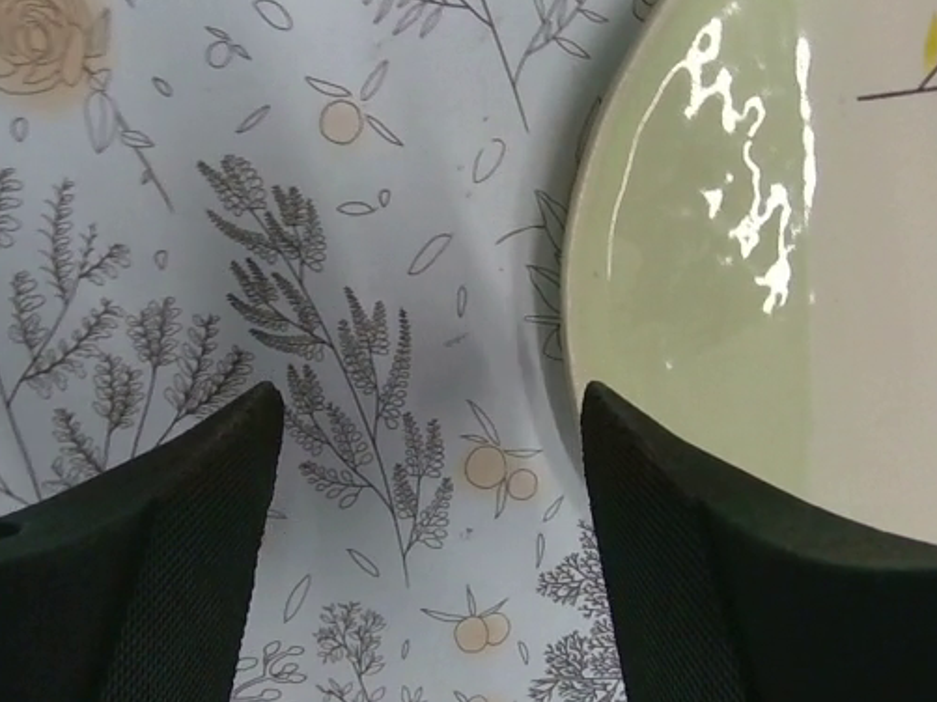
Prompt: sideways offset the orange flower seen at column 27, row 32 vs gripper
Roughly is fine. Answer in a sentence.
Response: Seen from the wrist camera, the orange flower seen at column 27, row 32 is offset from the fingertips by 8 cm to the left.

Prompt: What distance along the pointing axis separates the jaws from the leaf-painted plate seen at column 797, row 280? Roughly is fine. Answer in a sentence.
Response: Counting only the direction the gripper points, the leaf-painted plate is ahead of the jaw tips by 4 cm.

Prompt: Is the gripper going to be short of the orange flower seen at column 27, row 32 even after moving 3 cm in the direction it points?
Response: yes

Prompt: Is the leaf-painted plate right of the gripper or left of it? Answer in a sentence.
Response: In this image, the leaf-painted plate sits on the gripper's right.

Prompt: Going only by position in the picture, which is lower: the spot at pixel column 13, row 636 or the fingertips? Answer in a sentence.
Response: The spot at pixel column 13, row 636 is lower in the picture.

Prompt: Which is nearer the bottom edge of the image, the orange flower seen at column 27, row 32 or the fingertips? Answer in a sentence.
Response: The fingertips are nearer the bottom of the image than the orange flower seen at column 27, row 32.

